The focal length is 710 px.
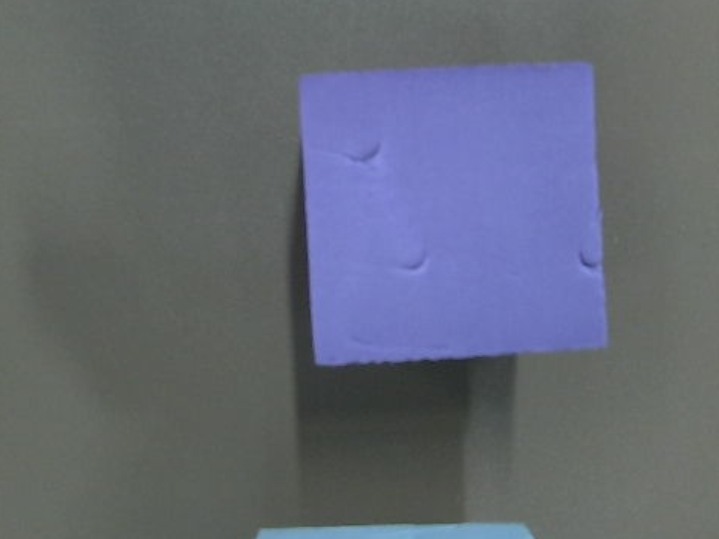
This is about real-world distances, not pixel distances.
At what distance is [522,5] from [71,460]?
183mm

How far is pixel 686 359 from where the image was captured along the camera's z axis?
212mm

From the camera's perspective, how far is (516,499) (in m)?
0.213

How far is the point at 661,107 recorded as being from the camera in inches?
8.02

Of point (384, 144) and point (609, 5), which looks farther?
point (609, 5)

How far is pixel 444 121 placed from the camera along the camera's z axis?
140 millimetres

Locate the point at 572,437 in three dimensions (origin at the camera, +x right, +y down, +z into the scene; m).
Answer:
(0.063, 0.049, 0.212)

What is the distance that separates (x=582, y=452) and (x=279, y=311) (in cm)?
9.8

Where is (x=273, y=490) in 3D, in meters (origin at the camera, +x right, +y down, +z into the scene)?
(-0.025, 0.064, 0.208)

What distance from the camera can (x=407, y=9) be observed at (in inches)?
7.72

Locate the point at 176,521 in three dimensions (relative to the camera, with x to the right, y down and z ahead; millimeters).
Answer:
(-53, 73, 207)

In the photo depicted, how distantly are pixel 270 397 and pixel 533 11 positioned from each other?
0.133 metres

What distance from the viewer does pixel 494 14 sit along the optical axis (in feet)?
0.649

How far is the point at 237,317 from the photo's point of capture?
7.95 inches

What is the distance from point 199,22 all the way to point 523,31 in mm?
91

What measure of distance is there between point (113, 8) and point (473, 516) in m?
0.179

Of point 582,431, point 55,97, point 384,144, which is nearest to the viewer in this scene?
point 384,144

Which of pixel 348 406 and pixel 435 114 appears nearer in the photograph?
pixel 435 114

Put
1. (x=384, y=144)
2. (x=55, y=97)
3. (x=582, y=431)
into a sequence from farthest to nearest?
(x=582, y=431), (x=55, y=97), (x=384, y=144)

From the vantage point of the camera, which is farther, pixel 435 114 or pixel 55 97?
pixel 55 97

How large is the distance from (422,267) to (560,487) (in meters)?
0.108

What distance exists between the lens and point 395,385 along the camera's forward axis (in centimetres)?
20.7

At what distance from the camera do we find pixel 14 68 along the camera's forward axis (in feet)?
0.625
